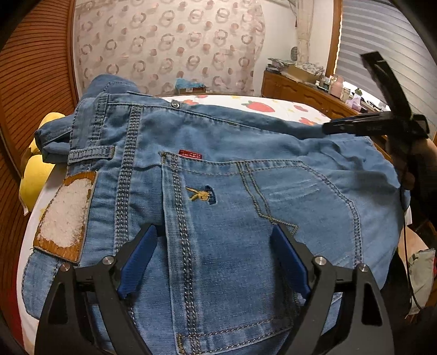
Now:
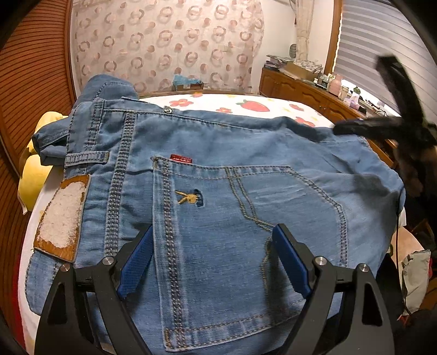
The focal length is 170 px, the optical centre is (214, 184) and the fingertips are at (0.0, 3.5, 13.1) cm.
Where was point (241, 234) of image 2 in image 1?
[255, 233]
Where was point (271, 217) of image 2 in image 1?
[285, 215]
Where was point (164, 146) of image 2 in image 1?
[171, 141]
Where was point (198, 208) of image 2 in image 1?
[210, 206]
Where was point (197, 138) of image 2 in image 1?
[205, 135]
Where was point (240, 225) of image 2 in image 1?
[254, 224]
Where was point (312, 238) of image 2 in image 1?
[324, 236]
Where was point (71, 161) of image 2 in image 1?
[74, 157]
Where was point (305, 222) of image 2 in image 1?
[318, 219]
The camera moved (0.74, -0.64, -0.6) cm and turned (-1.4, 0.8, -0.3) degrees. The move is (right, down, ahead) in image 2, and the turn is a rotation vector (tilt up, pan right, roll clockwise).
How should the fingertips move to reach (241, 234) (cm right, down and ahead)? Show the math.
Match in image 1: (255, 233)
Lens distortion: too large to triangulate
Estimated depth ≈ 11.3 cm
Right of the camera ≈ 1.9 cm
Down from the camera ≈ 3.5 cm
Offset = (right, down, depth) - fingertips = (1.9, 3.5, 11.3) - (0.0, 3.5, 13.1) = (1.9, 0.0, -1.8) cm
If I closed now, would that point be between the fingertips? yes
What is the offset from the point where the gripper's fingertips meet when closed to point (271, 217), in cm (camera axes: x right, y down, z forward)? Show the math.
Match in image 1: (285, 215)
Lens distortion: too large to triangulate
Estimated depth ≈ 12.3 cm
Right of the camera ≈ 4.4 cm
Down from the camera ≈ 2.6 cm
Offset = (right, down, depth) - fingertips = (4.4, 2.6, 12.3) - (0.0, 3.5, 13.1) = (4.4, -0.9, -0.8) cm
If I closed now, would that point be between the fingertips? maybe
